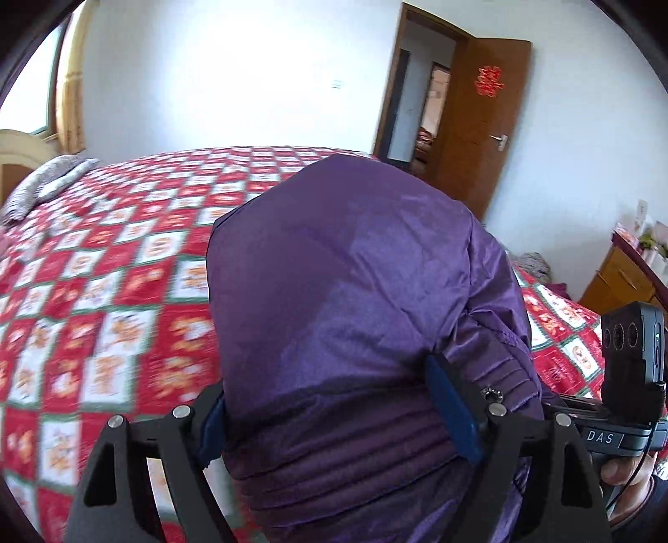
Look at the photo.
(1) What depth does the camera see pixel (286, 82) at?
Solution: around 143.8 cm
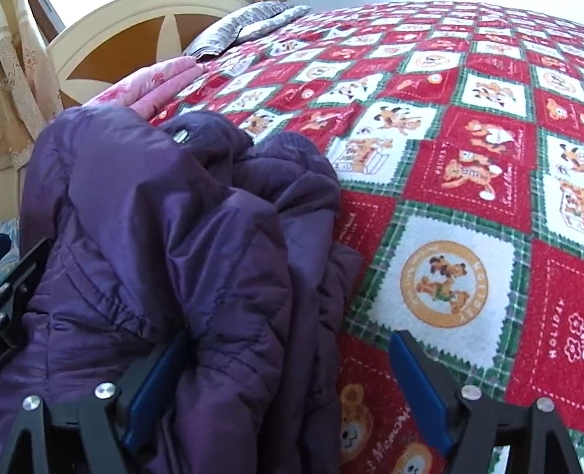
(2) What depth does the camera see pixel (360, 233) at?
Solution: around 18.2 cm
